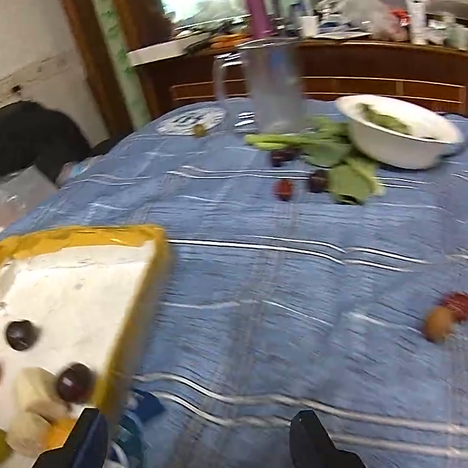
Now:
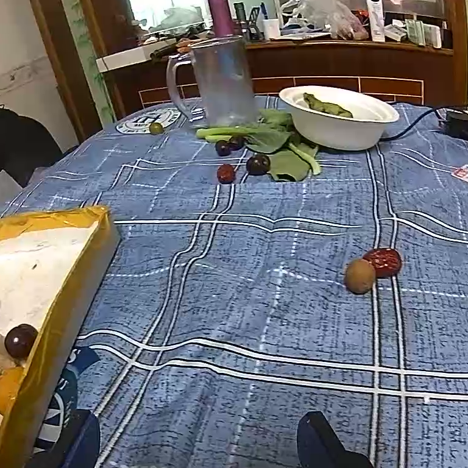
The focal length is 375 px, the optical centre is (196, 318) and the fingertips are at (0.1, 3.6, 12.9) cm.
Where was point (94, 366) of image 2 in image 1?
[159, 417]
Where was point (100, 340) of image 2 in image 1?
[164, 387]
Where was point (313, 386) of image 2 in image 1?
[393, 447]
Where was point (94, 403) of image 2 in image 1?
[162, 463]
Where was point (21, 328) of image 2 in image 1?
[74, 370]
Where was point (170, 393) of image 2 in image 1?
[249, 455]
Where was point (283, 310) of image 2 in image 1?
[362, 361]
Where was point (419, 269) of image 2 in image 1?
out of view
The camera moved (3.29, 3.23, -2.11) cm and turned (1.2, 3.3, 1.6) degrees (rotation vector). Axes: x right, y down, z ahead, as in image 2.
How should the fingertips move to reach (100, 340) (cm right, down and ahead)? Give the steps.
Match in image 1: (164, 387)
Lens distortion: small
Corrected for the turn = (164, 387) rotated by (-1.2, -3.3, -1.6) degrees = (144, 397)
Disparity in y = 397 − 340 = 57 px
Pixels from centre = 397 − 318 = 79 px
Depth = (focal length × move down − pixels from centre × move ahead) ÷ disparity = (375 × 3.23 − 79 × (-2.11)) ÷ 57 = (1211.25 − (-166.69)) ÷ 57 = 1377.94 ÷ 57 = 24.2 cm
Right of the camera = (x − centre x) × depth ÷ focal length = (100 − 196) × 24.2 ÷ 375 = -6.2 cm
Down from the camera = (y − centre y) × depth ÷ focal length = (340 − 318) × 24.2 ÷ 375 = 1.4 cm
From the fingertips = (right, down, depth) − fingertips = (-6.2, 1.4, 24.2) − (0.1, 3.6, 12.9) = (-6.3, -2.2, 11.3) cm
Between the fingers? no
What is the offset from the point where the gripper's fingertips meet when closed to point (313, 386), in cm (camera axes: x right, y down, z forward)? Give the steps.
Match in image 1: (393, 447)
Lens distortion: too large to triangulate
Depth by eye ≈ 19.3 cm
Right of the camera ≈ 6.3 cm
Down from the camera ≈ 3.7 cm
From the fingertips = (right, down, depth) − fingertips = (6.3, 3.7, 19.3) − (0.1, 3.6, 12.9) = (6.2, 0.1, 6.4) cm
Between the fingers? no
